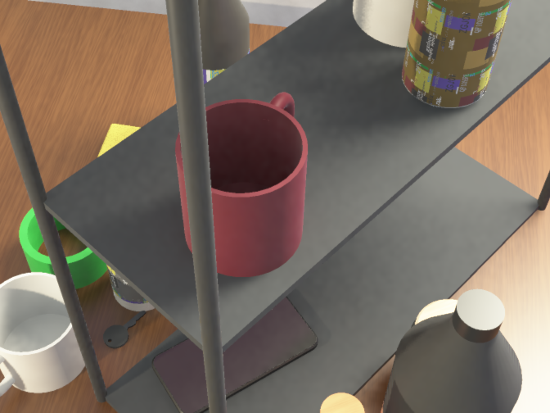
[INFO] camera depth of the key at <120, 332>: 87.8 centimeters
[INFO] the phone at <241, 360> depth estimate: 84.7 centimeters
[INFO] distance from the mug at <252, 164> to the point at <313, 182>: 4.9 centimeters
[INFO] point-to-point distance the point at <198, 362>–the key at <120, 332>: 9.3 centimeters
